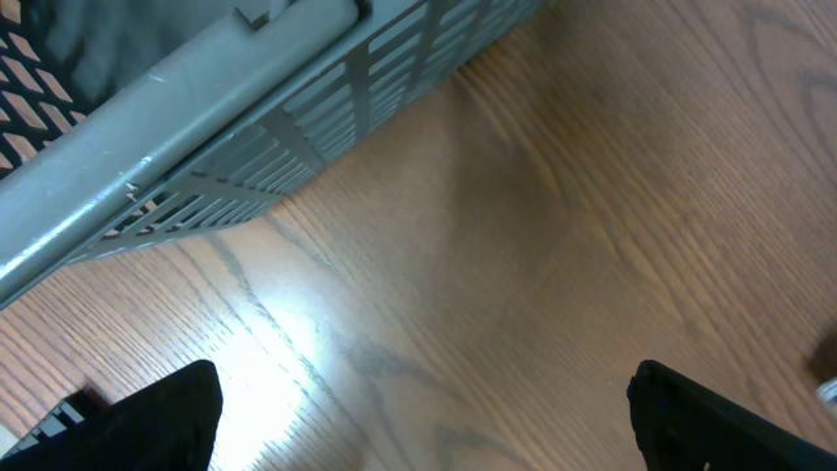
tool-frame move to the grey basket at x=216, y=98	Left: 0.038 m, up: 0.060 m, forward: 0.013 m.
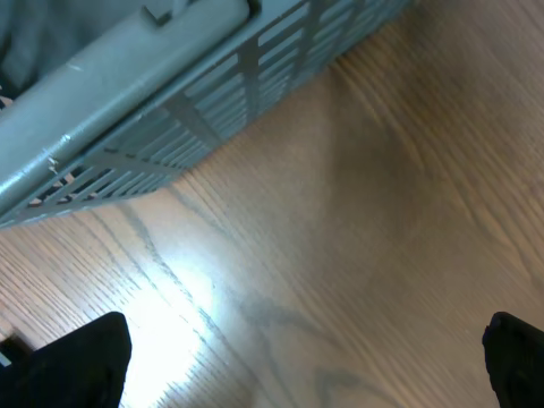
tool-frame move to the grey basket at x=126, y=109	Left: 0.039 m, up: 0.055 m, forward: 0.012 m.
